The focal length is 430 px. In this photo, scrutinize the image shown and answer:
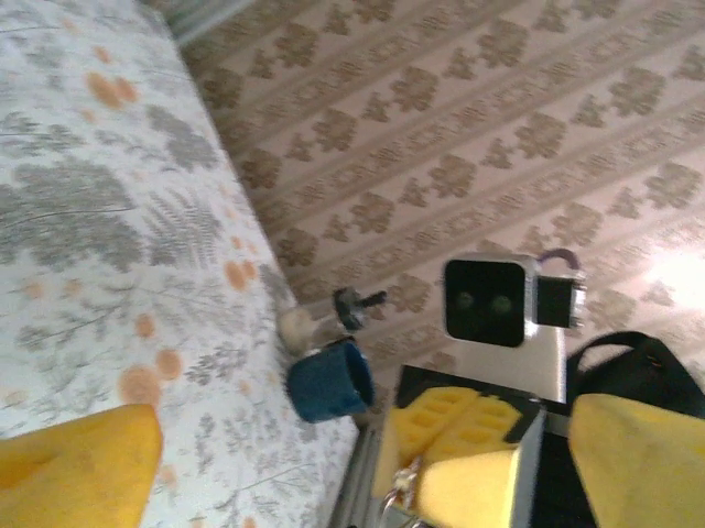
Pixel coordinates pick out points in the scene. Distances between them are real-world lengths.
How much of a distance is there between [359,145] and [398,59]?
5.35 inches

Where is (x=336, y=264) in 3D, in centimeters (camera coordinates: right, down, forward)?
(-3.2, 0.0, 70.1)

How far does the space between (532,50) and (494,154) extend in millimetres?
150

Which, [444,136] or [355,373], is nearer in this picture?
[355,373]

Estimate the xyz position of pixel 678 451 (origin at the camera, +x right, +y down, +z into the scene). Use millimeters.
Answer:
(50, 29, 66)

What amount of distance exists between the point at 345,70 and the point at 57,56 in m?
0.378

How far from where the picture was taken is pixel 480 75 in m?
0.616

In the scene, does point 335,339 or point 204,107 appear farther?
point 204,107

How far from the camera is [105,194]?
377mm

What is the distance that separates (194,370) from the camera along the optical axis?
39.4 centimetres

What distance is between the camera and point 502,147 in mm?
628

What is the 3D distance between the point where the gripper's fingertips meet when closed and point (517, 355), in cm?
13.5

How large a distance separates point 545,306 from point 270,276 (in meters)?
0.470

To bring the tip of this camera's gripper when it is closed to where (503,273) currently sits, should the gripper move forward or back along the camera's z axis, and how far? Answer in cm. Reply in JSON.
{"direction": "forward", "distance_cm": 10.3}

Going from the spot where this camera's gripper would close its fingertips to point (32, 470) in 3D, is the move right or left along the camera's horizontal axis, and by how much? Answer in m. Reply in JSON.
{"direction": "left", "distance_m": 0.053}

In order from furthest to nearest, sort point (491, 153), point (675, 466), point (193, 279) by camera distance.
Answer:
point (491, 153), point (193, 279), point (675, 466)

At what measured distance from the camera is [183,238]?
0.461 meters

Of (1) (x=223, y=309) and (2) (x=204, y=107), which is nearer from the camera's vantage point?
(1) (x=223, y=309)

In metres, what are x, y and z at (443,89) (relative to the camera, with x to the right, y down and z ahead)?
(0.128, -0.258, 0.628)

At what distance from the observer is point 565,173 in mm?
619

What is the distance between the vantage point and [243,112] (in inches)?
27.12

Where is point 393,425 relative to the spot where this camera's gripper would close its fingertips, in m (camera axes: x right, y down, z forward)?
(0.012, 0.024, 0.061)

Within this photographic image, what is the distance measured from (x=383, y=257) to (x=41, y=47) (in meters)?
0.482

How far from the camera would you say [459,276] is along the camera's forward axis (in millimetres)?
206

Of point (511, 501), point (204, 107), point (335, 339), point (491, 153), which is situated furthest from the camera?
point (204, 107)

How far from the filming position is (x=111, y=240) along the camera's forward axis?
364 millimetres

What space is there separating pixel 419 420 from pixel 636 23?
66.5cm
